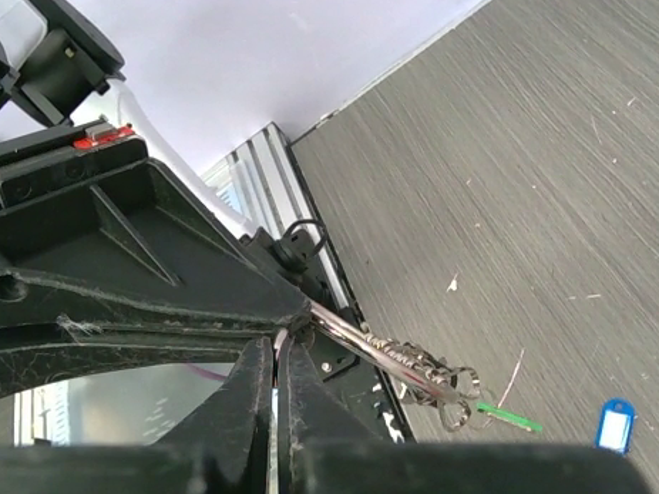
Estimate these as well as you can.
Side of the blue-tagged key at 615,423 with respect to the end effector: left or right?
right
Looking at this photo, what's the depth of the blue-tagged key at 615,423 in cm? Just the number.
43.8
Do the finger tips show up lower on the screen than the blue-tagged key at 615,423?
no
